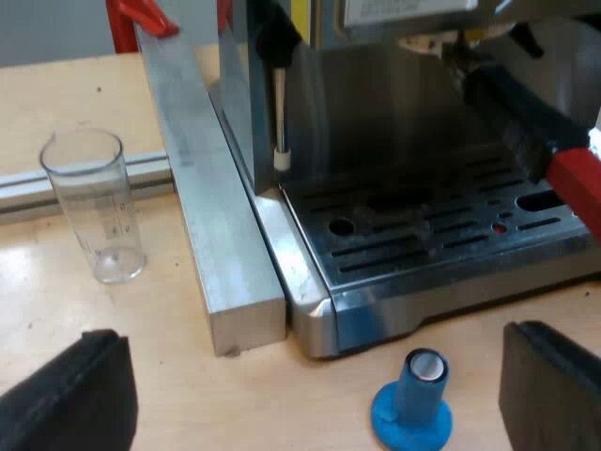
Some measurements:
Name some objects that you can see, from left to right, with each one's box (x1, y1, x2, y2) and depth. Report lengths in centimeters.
1. clear plastic measuring cup: [39, 129, 146, 283]; 41.6 cm
2. silver espresso machine: [213, 0, 601, 357]; 43.4 cm
3. blue plastic tamper: [371, 349, 453, 451]; 33.8 cm
4. red clamp: [547, 148, 601, 241]; 24.5 cm

